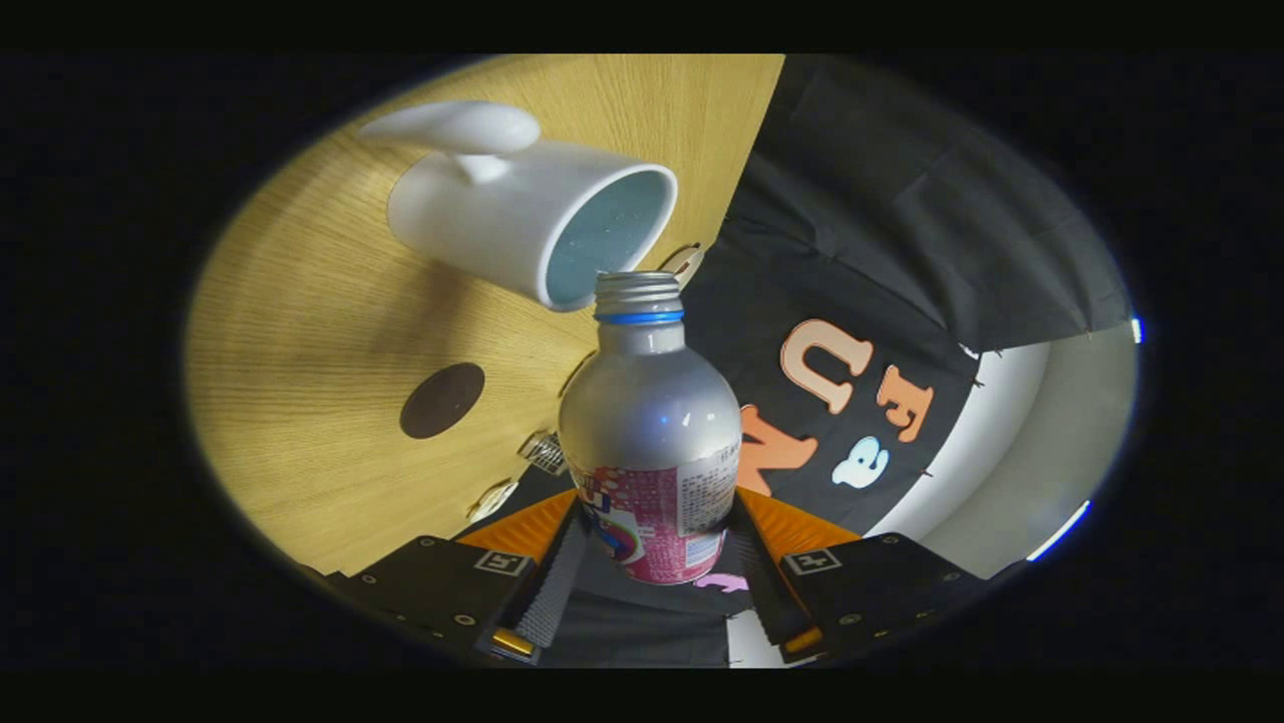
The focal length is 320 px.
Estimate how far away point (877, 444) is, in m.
0.81
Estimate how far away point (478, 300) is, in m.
0.24
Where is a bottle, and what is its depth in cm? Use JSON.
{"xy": [651, 443], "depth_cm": 9.5}
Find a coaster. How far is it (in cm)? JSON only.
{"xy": [441, 401], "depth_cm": 27.3}
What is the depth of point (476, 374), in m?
0.31
